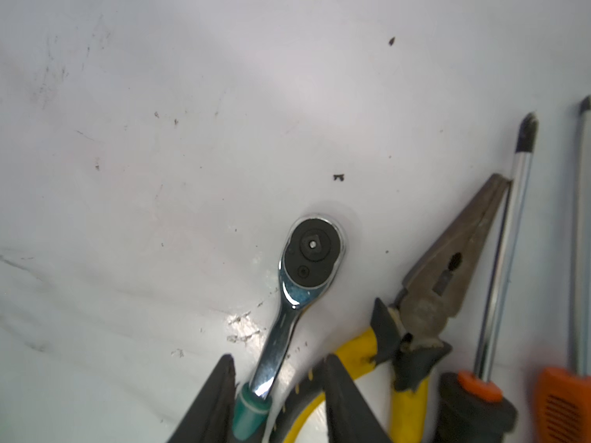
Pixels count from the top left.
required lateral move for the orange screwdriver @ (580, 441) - Right
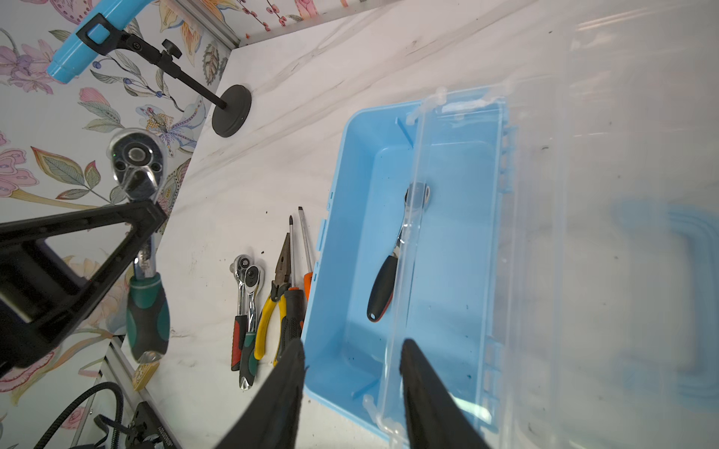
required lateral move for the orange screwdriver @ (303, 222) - Left
